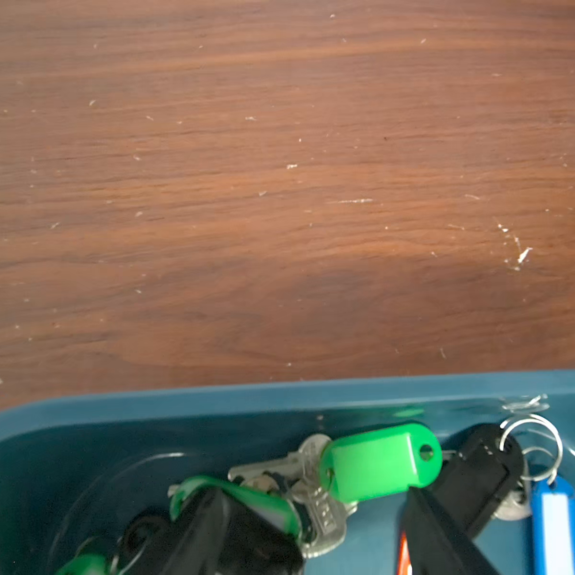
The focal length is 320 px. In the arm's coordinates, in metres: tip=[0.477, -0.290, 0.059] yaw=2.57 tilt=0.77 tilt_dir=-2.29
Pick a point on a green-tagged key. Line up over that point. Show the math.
Green-tagged key: at (381, 462)
Where the gripper would land: (297, 476)
Gap right in the picture ≈ 0.031 m
Gap up in the picture ≈ 0.005 m
Picture right, in the arm's axes = (cos(yaw), sin(yaw)) = (cos(2.57), sin(2.57)) = (-0.841, 0.541)
Picture up, in the arm's axes = (-sin(yaw), cos(yaw)) = (-0.541, -0.841)
Move = gap right × picture right + gap up × picture up = 0.031 × (-0.841, 0.541) + 0.005 × (-0.541, -0.841) = (-0.029, 0.013) m
Goal = tip + move = (0.477, -0.290) + (-0.029, 0.013) = (0.448, -0.277) m
Distance to move = √((-0.029)² + 0.013²) = 0.032 m
Lined up already (within 0.02 m)? 0.032 ≥ 0.02, so no
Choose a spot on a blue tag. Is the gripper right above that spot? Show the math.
Blue tag: at (554, 500)
Where the gripper would land: (297, 476)
Gap right in the picture ≈ 0.104 m
Gap up in the picture ≈ -0.010 m
Picture right, in the arm's axes = (cos(yaw), sin(yaw)) = (cos(2.57), sin(2.57)) = (-0.841, 0.541)
Picture up, in the arm's axes = (-sin(yaw), cos(yaw)) = (-0.541, -0.841)
Move = gap right × picture right + gap up × picture up = 0.104 × (-0.841, 0.541) + (-0.010) × (-0.541, -0.841) = (-0.082, 0.065) m
Goal = tip + move = (0.477, -0.290) + (-0.082, 0.065) = (0.395, -0.225) m
Distance to move = √((-0.082)² + 0.065²) = 0.105 m
Lined up (within 0.02 m)? 0.105 ≥ 0.02, so no
